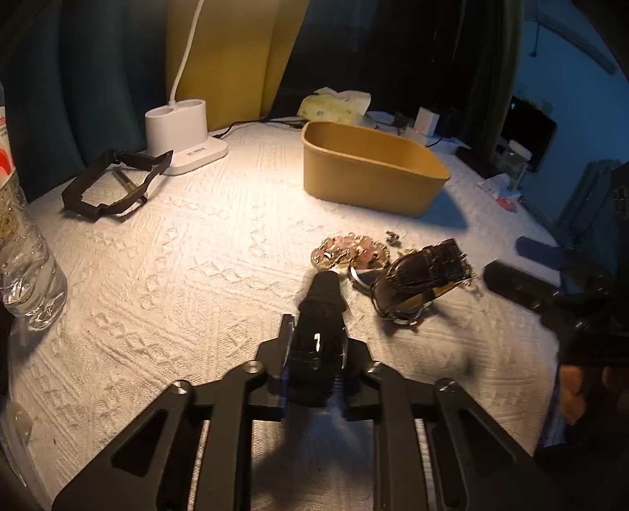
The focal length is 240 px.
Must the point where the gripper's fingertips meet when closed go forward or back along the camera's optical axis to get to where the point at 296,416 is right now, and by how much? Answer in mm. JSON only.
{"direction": "back", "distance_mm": 25}

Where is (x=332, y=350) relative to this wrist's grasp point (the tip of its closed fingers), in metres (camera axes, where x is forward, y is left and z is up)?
(-0.049, -0.008, 0.001)

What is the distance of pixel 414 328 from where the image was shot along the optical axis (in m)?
0.15

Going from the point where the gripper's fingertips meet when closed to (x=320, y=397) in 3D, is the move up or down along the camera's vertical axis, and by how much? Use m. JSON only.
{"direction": "down", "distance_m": 0.024}

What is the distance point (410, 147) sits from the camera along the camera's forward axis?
0.28m

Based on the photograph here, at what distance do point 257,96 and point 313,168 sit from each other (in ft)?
0.86

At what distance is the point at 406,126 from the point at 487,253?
0.43m

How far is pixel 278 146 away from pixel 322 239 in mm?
203

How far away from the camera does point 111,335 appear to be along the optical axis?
0.11m

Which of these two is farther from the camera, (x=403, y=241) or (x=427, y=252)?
(x=403, y=241)

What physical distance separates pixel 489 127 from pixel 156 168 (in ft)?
3.70

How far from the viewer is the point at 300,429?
10.1 centimetres

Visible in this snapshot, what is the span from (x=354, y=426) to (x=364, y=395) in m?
0.06

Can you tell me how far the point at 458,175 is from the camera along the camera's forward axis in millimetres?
378

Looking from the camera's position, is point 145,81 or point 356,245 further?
point 145,81

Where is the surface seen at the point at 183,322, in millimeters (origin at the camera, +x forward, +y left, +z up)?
(130, 79, -41)

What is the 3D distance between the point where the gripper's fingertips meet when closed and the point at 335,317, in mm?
44

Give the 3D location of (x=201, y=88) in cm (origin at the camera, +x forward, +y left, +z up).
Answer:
(28.1, 17.3, 26.2)

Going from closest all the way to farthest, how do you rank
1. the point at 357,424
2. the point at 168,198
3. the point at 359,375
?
the point at 359,375 → the point at 357,424 → the point at 168,198

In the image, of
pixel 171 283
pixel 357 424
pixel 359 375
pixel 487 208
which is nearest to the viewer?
pixel 359 375

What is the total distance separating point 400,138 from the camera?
0.28m

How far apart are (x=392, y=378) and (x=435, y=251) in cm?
6.9

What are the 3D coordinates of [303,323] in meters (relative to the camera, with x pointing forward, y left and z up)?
(0.087, 0.003, -0.025)

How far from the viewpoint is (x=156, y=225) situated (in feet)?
0.60

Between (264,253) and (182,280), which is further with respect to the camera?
(264,253)

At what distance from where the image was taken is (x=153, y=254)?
16.0 centimetres

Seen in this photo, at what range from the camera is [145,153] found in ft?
0.91
